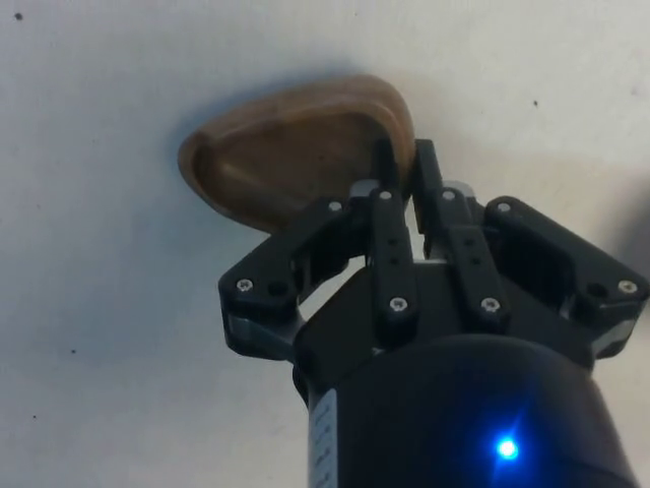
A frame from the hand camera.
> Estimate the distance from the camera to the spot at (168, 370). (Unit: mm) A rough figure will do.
366 mm
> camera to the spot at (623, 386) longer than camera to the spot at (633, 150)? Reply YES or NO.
YES
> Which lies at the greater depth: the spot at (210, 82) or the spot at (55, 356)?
The spot at (55, 356)
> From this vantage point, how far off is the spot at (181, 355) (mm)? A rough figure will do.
358 mm
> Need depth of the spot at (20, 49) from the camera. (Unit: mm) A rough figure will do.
249 mm
